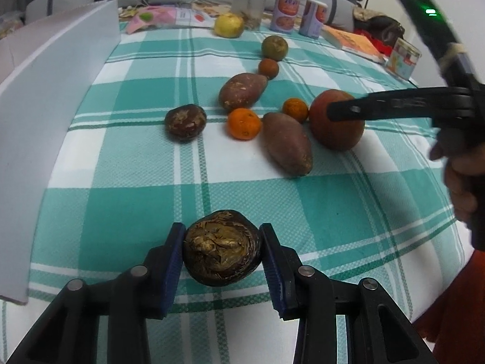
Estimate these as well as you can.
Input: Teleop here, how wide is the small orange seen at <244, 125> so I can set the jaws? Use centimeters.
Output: 3.3 cm
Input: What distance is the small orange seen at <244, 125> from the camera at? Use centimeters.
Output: 20.1 cm
